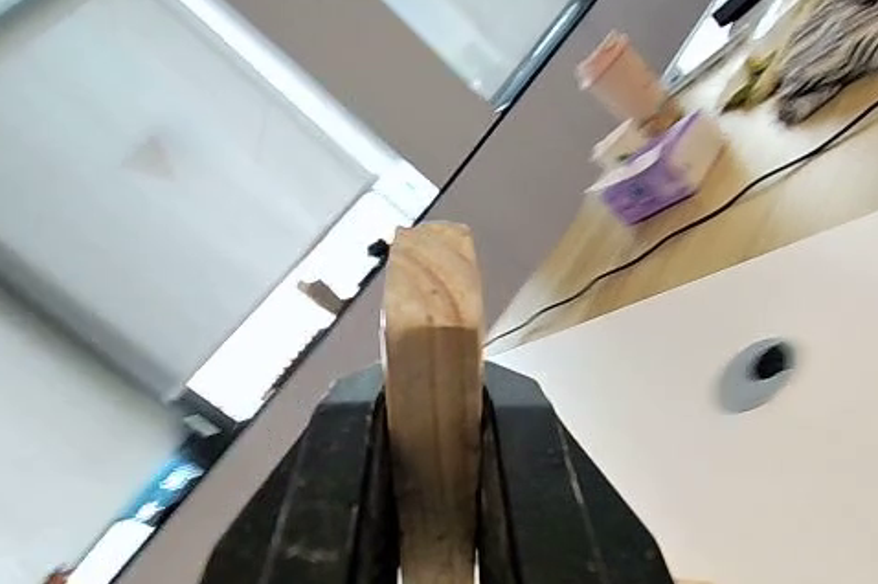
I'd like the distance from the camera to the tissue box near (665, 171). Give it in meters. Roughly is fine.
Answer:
0.69 m
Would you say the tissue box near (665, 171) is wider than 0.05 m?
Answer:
Yes
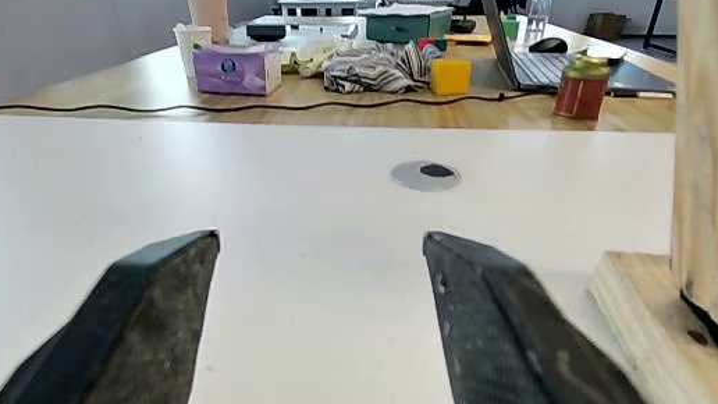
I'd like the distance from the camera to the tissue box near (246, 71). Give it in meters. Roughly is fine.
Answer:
0.68 m
